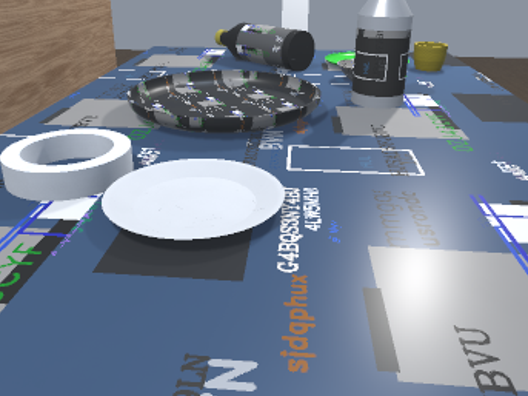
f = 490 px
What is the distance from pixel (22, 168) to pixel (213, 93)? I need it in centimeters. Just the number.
32.7
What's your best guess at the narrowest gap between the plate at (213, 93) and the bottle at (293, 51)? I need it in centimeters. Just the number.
11.1
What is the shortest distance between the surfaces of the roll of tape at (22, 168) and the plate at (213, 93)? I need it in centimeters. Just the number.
6.4
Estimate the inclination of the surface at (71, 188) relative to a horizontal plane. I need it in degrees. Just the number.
90
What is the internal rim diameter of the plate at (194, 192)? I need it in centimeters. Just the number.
13.1
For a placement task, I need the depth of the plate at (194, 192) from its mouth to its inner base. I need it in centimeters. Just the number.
0.8
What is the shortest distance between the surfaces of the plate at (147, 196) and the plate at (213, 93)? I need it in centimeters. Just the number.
7.0
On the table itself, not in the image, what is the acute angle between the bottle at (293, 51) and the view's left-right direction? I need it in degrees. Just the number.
46
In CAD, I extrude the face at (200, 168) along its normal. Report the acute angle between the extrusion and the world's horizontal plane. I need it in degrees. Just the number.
68
